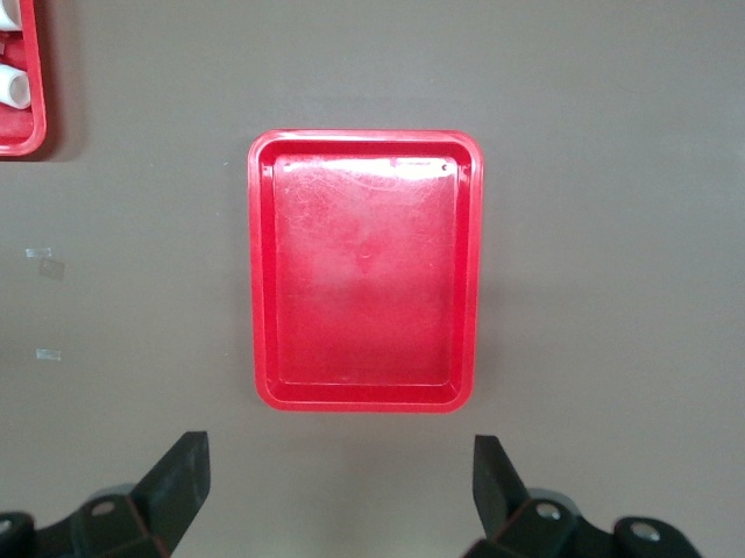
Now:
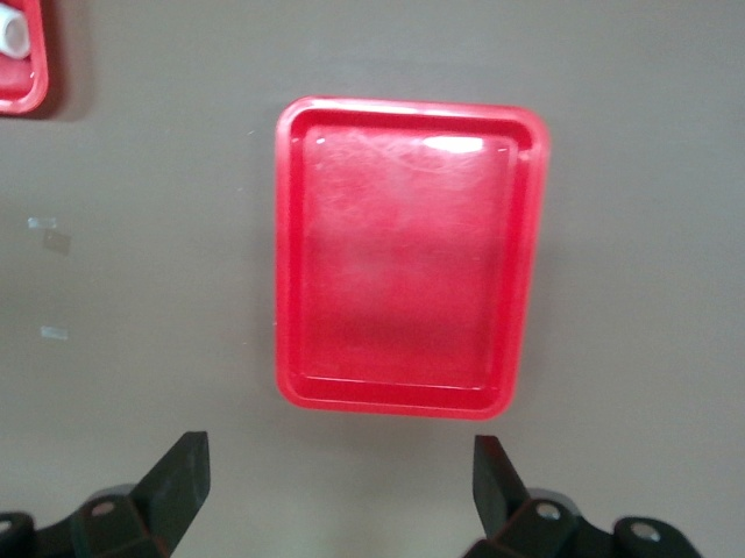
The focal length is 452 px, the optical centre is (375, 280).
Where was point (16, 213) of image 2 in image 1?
[15, 244]
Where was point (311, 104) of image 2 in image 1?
[277, 136]
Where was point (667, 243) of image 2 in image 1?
[598, 243]
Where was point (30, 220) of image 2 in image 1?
[28, 250]
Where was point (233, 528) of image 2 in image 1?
[220, 536]
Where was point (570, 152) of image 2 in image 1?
[506, 168]
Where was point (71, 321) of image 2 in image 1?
[65, 342]
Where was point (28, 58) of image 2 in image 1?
[29, 109]
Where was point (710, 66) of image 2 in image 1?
[615, 92]
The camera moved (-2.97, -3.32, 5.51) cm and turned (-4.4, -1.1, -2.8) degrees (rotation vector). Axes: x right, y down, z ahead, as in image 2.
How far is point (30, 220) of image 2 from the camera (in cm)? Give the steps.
Same point in image 1: (28, 250)
Lens distortion: small
With the camera's turn undone = (28, 250) rotated by (4.4, 1.1, 2.8) degrees = (41, 199)
Disparity in y = 199 - 220 = -21 px
Pixels from centre = 199 - 280 = -81 px
Depth = (focal length * move down - pixels from centre * move ahead) / disparity = (452 * (-3.32) - (-81) * 5.51) / (-21) = (-1500.64 - (-446.31)) / (-21) = -1054.33 / (-21) = 50.2 cm
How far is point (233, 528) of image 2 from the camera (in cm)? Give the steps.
Same point in image 1: (220, 536)
Lens distortion: small
With the camera's turn undone = (220, 536) rotated by (4.4, 1.1, 2.8) degrees = (224, 483)
Disparity in y = 483 - 528 = -45 px
Pixels from centre = 483 - 280 = 203 px
Depth = (focal length * move down - pixels from centre * move ahead) / disparity = (452 * (-3.32) - 203 * 5.51) / (-45) = (-1500.64 - 1118.53) / (-45) = -2619.17 / (-45) = 58.2 cm
